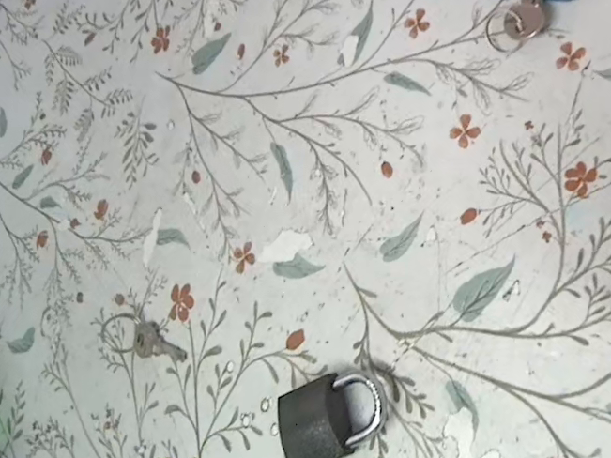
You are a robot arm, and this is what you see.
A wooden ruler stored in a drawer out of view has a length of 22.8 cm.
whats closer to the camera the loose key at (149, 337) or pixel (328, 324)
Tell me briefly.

Pixel (328, 324) is the nearer one.

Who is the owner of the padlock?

It is not possible to tell from the photo who owns the padlock.

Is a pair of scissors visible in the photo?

No, there is no pair of scissors visible in the photo.

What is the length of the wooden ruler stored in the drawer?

The wooden ruler stored in the drawer is 22.8 cm long.

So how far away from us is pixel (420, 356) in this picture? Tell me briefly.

Approximately 26.2 cm.

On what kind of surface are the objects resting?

The objects are resting on a pale, worn surface decorated with a pattern of branches, leaves and reddish flowers.

